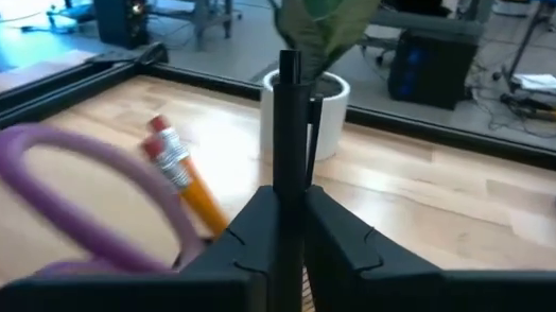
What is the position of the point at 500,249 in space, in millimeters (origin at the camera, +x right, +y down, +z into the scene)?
(195, 83, 311)

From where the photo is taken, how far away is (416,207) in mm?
345

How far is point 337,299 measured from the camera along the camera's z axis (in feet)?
0.23

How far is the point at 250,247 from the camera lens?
0.219 feet

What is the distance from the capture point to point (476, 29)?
2507 mm

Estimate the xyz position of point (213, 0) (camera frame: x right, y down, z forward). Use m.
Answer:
(-0.663, -1.604, 3.477)

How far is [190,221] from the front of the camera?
152 mm

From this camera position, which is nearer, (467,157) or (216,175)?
(216,175)

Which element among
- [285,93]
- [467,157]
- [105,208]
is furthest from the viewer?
[467,157]

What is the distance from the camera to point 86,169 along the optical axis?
340 millimetres

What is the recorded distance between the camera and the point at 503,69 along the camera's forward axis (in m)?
3.04

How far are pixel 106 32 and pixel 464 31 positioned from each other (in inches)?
120.21

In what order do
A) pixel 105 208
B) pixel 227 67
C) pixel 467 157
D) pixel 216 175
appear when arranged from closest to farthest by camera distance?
pixel 105 208 → pixel 216 175 → pixel 467 157 → pixel 227 67

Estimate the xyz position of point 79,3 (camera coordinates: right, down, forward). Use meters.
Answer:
(-2.172, -1.663, 3.599)

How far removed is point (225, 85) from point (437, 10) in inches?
110.08

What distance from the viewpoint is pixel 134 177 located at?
0.464 feet

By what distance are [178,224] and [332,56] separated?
0.850 feet

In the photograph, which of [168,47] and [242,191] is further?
[168,47]

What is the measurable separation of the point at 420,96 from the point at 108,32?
2.82 m

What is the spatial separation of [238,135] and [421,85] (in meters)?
2.50

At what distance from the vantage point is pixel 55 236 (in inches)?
10.70

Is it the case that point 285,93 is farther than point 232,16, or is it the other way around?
point 232,16

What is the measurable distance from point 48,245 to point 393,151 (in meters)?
0.36
